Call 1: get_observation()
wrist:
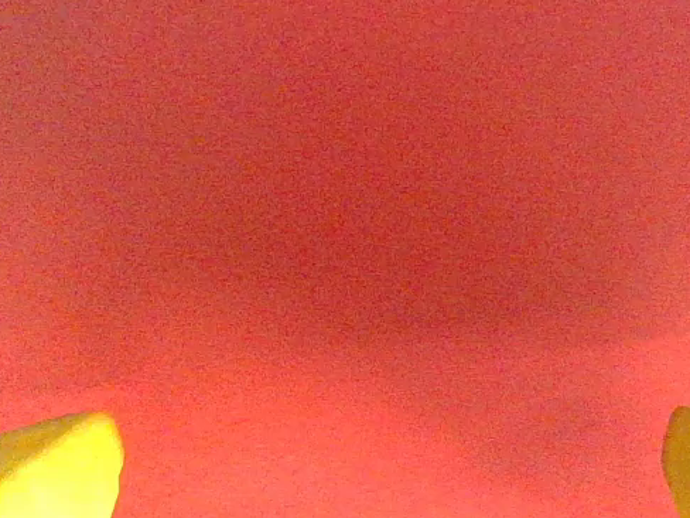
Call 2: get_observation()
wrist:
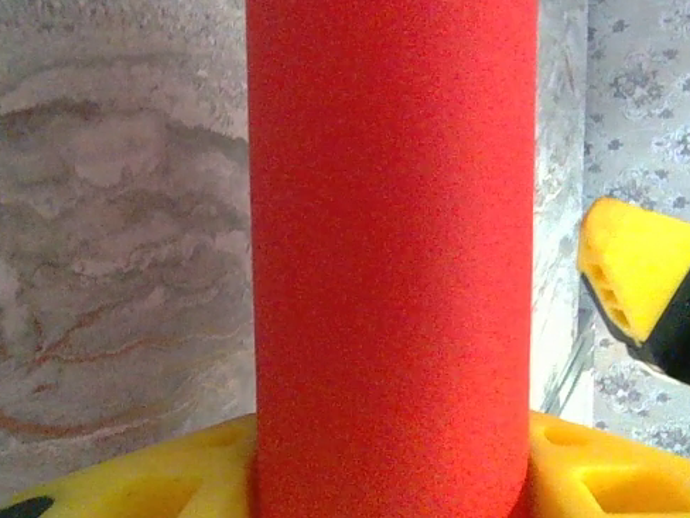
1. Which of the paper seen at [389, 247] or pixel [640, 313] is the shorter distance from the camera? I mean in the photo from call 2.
paper seen at [389, 247]
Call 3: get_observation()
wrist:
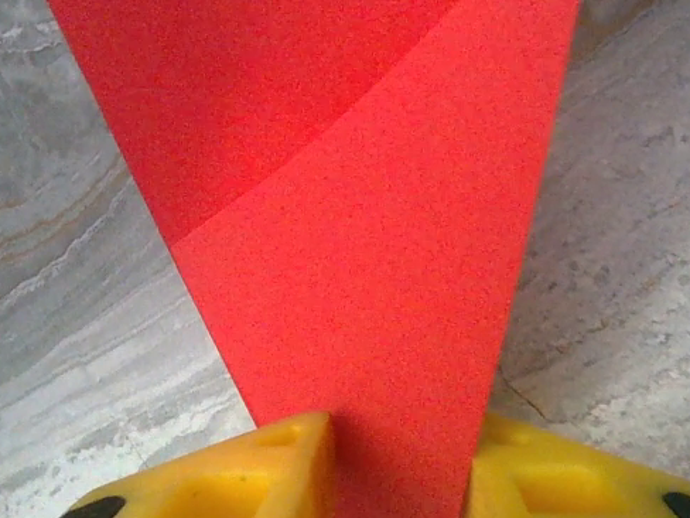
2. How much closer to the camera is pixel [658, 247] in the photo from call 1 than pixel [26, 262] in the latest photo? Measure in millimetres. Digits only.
26
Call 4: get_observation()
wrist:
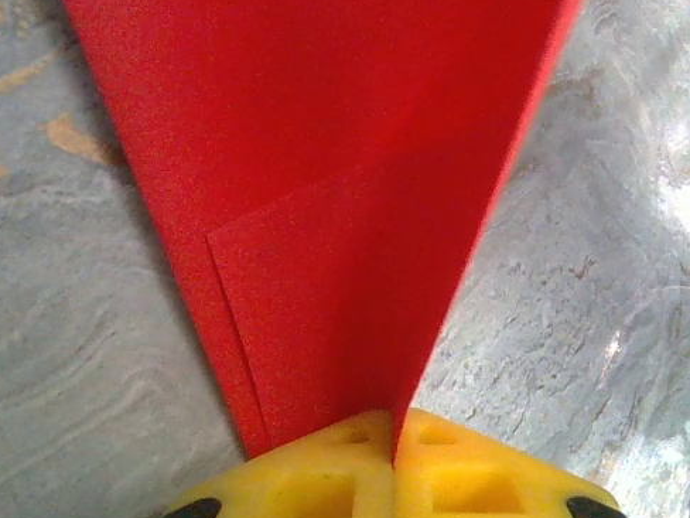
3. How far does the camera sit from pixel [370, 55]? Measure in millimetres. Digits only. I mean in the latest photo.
84
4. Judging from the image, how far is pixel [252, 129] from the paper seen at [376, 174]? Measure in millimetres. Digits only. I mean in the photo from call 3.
28
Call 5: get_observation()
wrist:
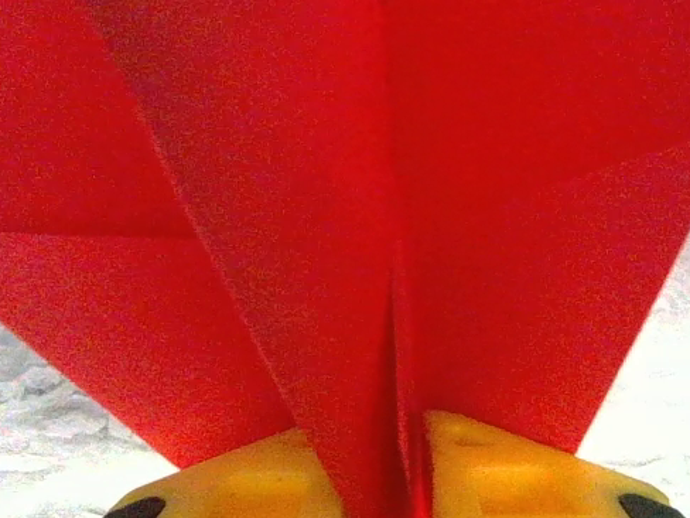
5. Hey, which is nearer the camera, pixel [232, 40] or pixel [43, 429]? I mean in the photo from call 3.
pixel [232, 40]
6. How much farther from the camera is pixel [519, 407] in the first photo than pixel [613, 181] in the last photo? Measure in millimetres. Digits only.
35
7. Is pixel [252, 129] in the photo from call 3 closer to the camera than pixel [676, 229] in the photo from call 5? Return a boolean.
False
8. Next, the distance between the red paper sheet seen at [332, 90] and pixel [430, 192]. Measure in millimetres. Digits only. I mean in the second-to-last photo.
23
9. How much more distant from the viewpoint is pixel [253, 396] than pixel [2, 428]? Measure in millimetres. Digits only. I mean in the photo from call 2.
59
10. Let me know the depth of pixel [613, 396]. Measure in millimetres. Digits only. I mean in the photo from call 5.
104
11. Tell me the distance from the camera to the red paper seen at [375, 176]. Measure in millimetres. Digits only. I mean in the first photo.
96
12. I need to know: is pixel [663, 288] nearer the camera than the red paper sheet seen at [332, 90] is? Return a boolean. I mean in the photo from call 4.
False
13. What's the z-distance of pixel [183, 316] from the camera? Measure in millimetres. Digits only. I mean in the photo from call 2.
151
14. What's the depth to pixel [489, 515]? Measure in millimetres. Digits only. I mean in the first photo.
124
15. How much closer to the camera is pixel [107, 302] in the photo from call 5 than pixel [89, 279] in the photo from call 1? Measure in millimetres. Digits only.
22
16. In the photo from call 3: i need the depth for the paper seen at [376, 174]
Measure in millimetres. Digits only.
94
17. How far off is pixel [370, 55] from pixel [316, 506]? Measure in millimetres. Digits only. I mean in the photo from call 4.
65
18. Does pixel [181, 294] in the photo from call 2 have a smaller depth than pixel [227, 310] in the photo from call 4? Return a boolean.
False
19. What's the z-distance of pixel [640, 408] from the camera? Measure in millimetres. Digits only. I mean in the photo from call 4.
189
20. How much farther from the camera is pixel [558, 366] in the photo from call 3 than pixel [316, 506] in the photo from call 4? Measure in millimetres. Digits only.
23
